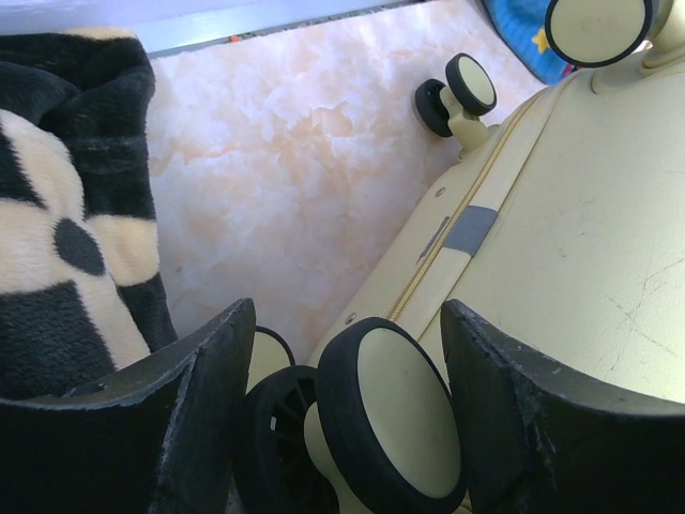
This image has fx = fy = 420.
**Question:** What's the distance to point 48,170 from the camera position? Use cm. Leave out the unit.
**Answer:** 15.0

**Question:** How much distance lies between point 116,366 and point 362,55, point to point? Use cm. Leave out the unit.
**Answer:** 31.4

**Question:** Give me the depth of point 663,381. Use cm. Leave out the unit.
**Answer:** 13.2

**Question:** Compute the depth of point 23,124 in camera coordinates. Use cm. Leave out the unit.
**Answer:** 14.5

